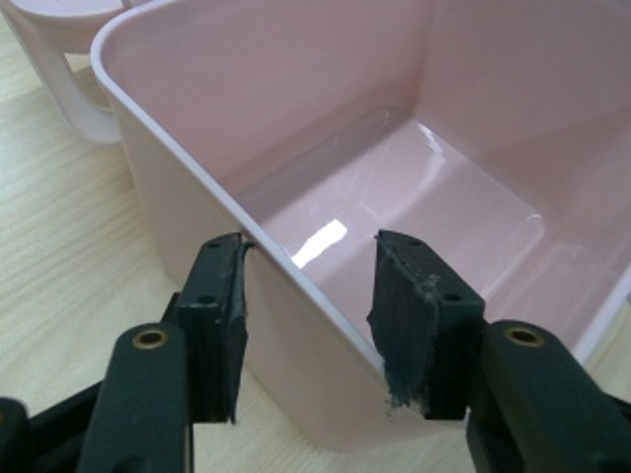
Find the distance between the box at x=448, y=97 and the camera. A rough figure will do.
About 0.30 m
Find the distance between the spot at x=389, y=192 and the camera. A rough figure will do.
About 0.28 m
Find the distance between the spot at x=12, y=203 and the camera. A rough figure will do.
About 0.23 m
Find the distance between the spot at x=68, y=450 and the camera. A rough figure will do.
About 0.06 m
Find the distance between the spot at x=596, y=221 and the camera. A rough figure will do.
About 0.26 m
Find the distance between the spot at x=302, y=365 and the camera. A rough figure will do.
About 0.12 m
